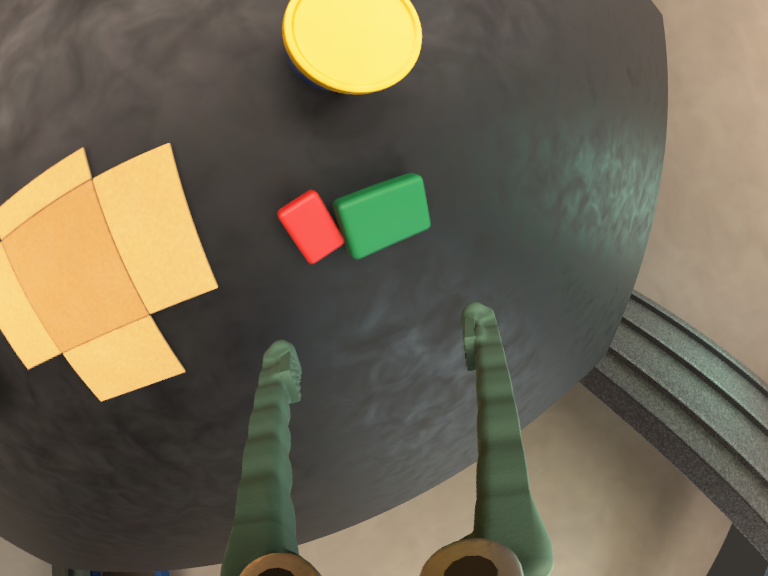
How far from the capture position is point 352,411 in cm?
42.4

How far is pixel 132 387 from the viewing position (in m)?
0.24

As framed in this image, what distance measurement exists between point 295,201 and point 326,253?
57 millimetres

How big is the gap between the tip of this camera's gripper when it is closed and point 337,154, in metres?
0.17

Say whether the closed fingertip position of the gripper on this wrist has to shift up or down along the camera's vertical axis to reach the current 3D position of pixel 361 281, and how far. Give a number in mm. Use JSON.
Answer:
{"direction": "up", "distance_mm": 38}

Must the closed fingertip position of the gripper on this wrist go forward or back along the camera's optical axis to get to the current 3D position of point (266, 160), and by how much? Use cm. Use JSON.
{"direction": "forward", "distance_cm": 5.3}

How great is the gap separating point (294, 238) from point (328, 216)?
0.04 metres

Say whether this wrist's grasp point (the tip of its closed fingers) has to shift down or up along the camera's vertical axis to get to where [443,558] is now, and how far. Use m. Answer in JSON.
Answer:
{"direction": "down", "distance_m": 0.017}

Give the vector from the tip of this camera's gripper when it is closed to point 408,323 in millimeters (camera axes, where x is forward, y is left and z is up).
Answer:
(217, -35, -16)

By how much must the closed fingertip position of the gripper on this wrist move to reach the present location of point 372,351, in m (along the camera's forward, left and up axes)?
(0.212, 0.012, -0.052)

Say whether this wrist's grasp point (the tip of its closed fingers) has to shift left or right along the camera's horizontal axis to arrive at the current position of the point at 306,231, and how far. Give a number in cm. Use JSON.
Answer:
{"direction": "left", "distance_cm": 6.5}

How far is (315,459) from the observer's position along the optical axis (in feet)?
1.47

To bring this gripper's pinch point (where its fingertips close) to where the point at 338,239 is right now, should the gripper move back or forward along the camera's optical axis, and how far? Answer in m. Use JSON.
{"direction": "forward", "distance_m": 0.099}

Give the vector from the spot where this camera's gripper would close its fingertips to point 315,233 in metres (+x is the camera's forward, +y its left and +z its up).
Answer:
(0.087, 0.058, 0.079)

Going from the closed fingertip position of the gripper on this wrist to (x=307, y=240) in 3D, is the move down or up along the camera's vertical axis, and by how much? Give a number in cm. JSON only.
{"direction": "up", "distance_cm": 7.3}

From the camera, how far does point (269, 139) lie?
0.22m

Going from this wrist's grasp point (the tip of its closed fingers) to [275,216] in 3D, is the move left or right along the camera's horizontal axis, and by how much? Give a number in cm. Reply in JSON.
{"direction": "left", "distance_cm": 9.4}

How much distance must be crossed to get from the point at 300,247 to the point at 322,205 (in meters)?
0.04

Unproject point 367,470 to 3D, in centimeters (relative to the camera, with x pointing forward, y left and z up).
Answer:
(54.5, 3.5, -38.3)

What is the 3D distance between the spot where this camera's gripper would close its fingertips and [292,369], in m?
0.05
